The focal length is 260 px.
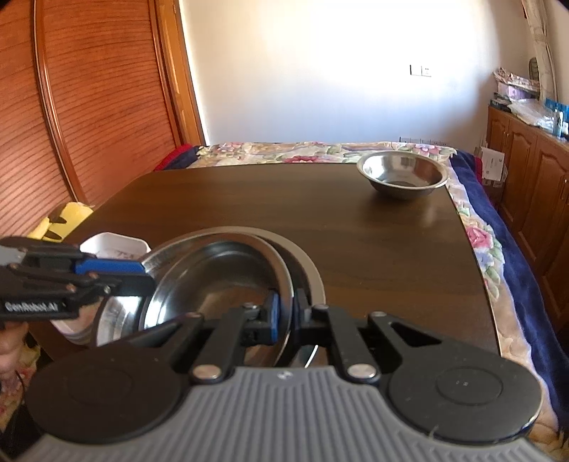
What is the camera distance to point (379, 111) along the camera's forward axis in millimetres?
1793

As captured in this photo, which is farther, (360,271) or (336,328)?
(360,271)

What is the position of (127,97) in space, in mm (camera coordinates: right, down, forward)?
(-744, -634, 941)

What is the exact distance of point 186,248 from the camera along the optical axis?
0.614 ft

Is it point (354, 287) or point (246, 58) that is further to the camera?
point (246, 58)

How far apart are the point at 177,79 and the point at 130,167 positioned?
134.1 cm

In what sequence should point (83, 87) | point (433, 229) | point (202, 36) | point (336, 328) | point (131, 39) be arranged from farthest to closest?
point (202, 36) → point (131, 39) → point (83, 87) → point (433, 229) → point (336, 328)

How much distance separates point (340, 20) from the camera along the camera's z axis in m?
1.443

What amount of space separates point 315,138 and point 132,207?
6.181 feet

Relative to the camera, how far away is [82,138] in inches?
30.22

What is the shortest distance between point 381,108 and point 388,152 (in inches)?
68.31

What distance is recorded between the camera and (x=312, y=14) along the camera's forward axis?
4.796ft

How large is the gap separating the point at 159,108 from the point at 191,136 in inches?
40.24

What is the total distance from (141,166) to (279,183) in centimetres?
102.0

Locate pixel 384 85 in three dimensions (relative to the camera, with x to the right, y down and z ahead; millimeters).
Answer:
(744, -1114, 1656)

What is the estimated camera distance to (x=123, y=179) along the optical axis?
1.024 meters

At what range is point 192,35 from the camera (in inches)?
69.09

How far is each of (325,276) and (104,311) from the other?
191 millimetres

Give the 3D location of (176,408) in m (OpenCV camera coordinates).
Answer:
(-0.023, 0.037, 0.042)

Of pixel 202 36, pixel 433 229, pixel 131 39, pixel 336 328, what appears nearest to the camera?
pixel 336 328

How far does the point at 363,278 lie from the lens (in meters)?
0.233

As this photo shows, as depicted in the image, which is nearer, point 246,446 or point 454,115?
point 246,446

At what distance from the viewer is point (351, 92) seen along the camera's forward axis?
69.82 inches
